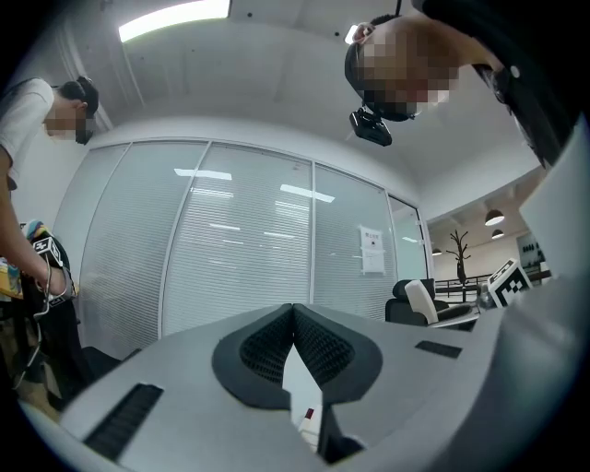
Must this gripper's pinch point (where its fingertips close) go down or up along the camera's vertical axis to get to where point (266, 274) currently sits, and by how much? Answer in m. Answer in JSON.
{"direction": "down", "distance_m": 0.217}

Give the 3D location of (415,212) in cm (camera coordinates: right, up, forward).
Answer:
(208.3, 41.1, 189.4)

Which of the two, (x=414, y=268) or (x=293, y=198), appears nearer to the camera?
(x=293, y=198)

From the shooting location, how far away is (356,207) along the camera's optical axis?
1.389 m

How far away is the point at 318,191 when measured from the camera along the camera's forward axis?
4.247 feet

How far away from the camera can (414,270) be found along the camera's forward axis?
1.517 meters

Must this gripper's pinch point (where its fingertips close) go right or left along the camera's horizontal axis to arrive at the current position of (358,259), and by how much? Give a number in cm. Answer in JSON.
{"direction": "right", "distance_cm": 60.7}

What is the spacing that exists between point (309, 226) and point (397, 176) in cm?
200.9

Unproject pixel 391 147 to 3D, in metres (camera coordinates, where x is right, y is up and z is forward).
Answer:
(1.862, 1.676, 2.034)

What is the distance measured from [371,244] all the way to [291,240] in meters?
0.858

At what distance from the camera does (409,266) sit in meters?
1.493

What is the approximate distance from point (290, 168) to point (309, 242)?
0.760 metres

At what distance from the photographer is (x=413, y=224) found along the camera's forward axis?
5.803 ft

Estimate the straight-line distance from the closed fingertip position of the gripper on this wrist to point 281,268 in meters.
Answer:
0.922

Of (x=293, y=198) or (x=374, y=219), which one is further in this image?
(x=374, y=219)

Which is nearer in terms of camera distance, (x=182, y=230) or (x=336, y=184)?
(x=182, y=230)

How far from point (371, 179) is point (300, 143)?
3.378 feet

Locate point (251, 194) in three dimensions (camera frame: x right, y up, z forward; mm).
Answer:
(-341, 353, 1098)

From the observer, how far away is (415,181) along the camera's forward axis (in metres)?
2.117

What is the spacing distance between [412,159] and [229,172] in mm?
3338

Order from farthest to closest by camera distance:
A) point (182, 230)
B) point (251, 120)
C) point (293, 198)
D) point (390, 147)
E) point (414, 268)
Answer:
point (390, 147)
point (414, 268)
point (251, 120)
point (293, 198)
point (182, 230)

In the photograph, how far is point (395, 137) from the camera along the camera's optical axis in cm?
183.5

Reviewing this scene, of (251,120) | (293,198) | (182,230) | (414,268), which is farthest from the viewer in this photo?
(414,268)

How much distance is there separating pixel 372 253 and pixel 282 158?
4.383ft

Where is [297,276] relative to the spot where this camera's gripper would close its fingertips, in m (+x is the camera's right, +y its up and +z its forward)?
(0.028, -0.245, 0.917)

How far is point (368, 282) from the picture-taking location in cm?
119.2

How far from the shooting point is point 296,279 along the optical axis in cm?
101.7
